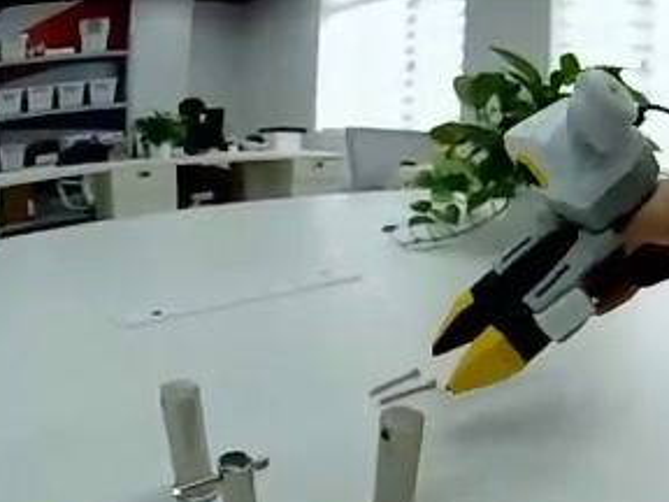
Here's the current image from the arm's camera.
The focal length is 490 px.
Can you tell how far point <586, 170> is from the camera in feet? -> That's 0.8 ft.
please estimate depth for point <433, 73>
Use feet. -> Roughly 11.2 ft.
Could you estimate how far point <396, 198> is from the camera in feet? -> It's about 4.3 ft away.
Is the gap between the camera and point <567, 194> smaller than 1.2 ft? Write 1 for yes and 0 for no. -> 1
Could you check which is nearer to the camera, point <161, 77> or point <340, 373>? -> Point <340, 373> is in front.
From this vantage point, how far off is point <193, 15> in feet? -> It's roughly 17.7 ft from the lens.
